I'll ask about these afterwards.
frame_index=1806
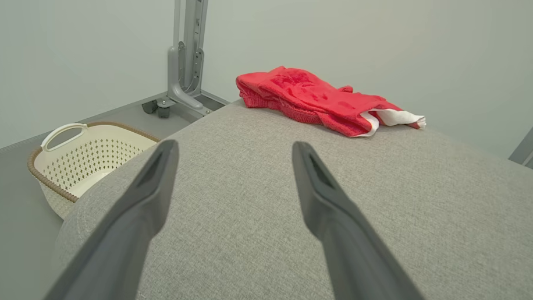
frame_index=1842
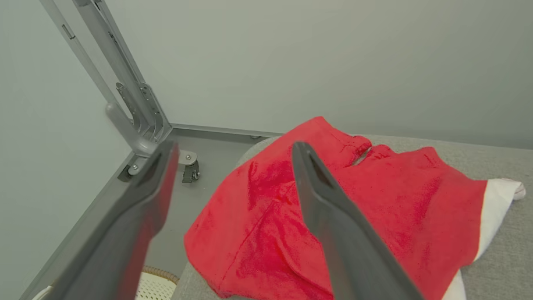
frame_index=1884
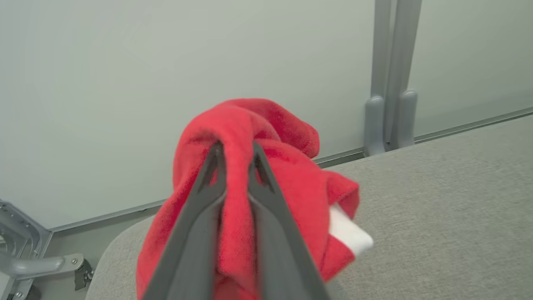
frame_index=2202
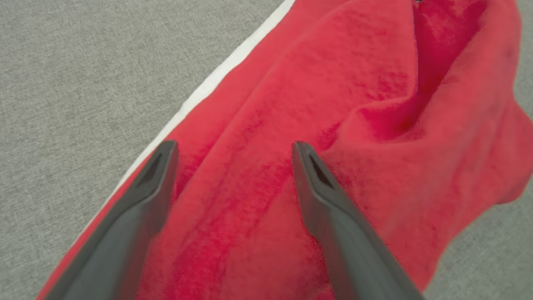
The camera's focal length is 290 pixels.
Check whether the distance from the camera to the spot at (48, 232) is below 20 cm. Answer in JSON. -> {"estimate": true}
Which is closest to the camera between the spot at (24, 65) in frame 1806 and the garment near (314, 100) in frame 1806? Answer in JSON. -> {"estimate": "garment near (314, 100) in frame 1806"}
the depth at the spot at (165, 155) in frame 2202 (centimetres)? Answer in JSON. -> {"estimate_cm": 9.0}
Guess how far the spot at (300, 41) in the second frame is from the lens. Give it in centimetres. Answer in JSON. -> {"estimate_cm": 57.4}
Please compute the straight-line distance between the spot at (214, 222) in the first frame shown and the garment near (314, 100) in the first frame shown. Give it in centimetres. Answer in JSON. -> {"estimate_cm": 27.1}
